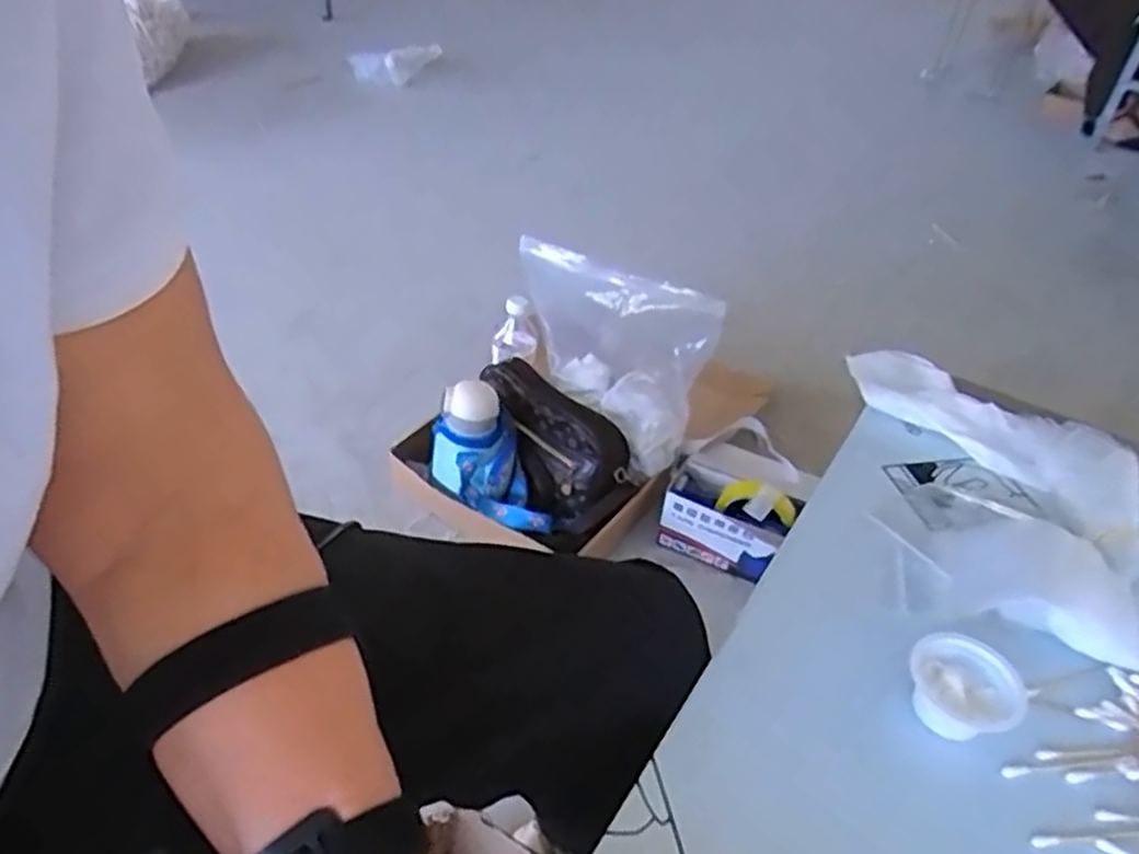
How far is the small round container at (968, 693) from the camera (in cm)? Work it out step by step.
Opposite edges: (912, 692), (1027, 692)
Real size ≈ 5.9 cm
Apparent size = 1027 − 912 = 115 px
Focal length ≈ 790 px
Distance from the camera = focal length × real size / apparent size = 790 × 5.9 / 115 = 40.5 cm
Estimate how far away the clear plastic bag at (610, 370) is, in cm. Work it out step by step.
Opposite edges: (519, 245), (725, 314)
Real size ≈ 29.9 cm
Apparent size = √((725 − 519)² + (314 − 245)²) = 217 px
Distance from the camera = focal length × real size / apparent size = 790 × 29.9 / 217 = 108.9 cm
